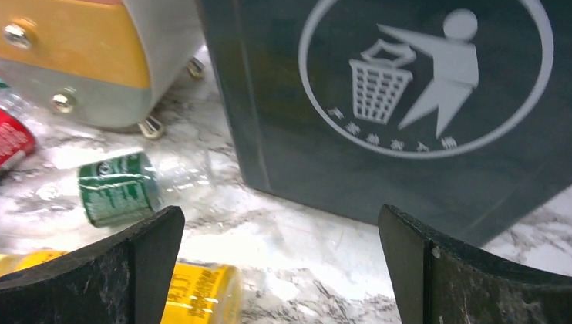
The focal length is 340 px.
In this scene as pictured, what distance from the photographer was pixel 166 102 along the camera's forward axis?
1.508 ft

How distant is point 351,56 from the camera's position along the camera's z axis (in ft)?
0.621

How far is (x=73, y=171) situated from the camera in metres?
0.385

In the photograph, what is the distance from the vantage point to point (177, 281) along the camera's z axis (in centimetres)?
23.5

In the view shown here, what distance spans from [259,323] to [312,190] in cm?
12.7

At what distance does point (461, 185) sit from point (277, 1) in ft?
0.600

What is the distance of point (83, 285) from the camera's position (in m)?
0.079

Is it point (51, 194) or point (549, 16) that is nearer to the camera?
point (549, 16)

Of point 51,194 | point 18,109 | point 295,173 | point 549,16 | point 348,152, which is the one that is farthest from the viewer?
point 18,109

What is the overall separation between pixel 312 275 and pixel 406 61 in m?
0.211

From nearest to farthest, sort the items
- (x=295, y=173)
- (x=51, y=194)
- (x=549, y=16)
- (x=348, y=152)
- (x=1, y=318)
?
(x=1, y=318), (x=549, y=16), (x=348, y=152), (x=295, y=173), (x=51, y=194)

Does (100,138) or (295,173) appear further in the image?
(100,138)

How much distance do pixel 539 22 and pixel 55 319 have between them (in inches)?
7.94

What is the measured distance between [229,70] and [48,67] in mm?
231

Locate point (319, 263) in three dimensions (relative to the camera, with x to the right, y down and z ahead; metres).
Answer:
(0.032, 0.097, 0.318)

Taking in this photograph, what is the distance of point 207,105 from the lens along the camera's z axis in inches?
18.05

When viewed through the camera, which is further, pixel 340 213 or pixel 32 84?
pixel 32 84

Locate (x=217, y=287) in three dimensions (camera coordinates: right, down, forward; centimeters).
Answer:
(-4.8, 8.7, 23.0)

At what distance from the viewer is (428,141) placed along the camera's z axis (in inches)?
8.63

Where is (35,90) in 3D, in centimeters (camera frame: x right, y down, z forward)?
(-28.4, -8.1, 38.3)

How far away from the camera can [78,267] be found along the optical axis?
0.081m

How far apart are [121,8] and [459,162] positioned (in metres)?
0.286

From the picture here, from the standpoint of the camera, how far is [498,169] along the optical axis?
22.2cm
